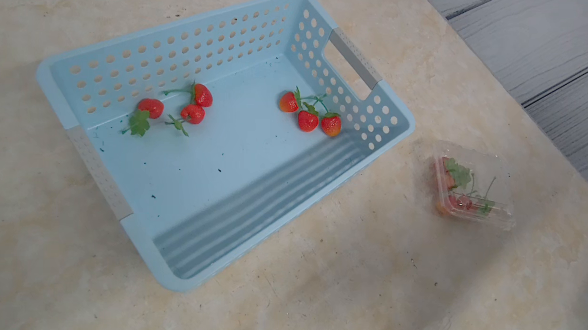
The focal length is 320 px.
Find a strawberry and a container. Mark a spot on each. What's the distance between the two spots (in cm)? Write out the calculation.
Strawberry: pixel (151, 105), depth ≈ 33.3 cm
Container: pixel (471, 174), depth ≈ 40.3 cm
Gap across the image ≈ 38.0 cm
Depth gap = 40.3 - 33.3 = 7.0 cm
Straight-line distance = √(gap across the image² + depth gap²) = √(38.0² + 7.0²) = 38.6 cm
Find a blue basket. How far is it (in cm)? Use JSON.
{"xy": [202, 192], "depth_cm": 32.6}
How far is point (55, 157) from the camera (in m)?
0.30
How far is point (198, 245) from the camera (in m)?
0.30
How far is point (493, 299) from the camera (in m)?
0.38
